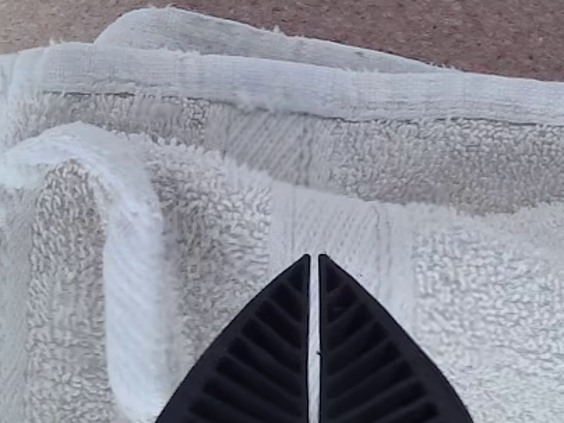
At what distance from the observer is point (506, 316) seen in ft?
0.565

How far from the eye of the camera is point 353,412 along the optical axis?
0.111 m

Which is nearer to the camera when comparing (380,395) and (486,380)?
(380,395)

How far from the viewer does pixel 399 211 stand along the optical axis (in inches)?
6.96

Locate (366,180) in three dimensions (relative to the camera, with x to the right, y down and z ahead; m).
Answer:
(0.019, -0.007, 0.176)

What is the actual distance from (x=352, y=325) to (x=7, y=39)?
0.406 ft

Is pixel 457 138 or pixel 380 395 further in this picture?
pixel 457 138

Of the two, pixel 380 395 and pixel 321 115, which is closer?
pixel 380 395

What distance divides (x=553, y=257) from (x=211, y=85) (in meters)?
0.089

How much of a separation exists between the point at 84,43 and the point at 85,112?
0.64 inches

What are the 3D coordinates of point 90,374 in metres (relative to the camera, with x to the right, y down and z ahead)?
(-0.047, 0.040, 0.177)

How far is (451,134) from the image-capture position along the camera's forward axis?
17.4 centimetres

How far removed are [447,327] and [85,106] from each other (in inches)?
3.84

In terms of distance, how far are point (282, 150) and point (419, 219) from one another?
3.5 centimetres

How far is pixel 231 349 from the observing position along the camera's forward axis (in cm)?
12.2

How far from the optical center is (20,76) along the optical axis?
17.2 cm

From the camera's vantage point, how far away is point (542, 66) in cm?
18.2

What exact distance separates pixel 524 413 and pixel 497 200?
5.2 cm

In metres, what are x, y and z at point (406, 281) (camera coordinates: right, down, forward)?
(0.028, 0.016, 0.173)

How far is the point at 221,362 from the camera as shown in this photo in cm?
11.9

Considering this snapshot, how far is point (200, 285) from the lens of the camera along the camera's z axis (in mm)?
171
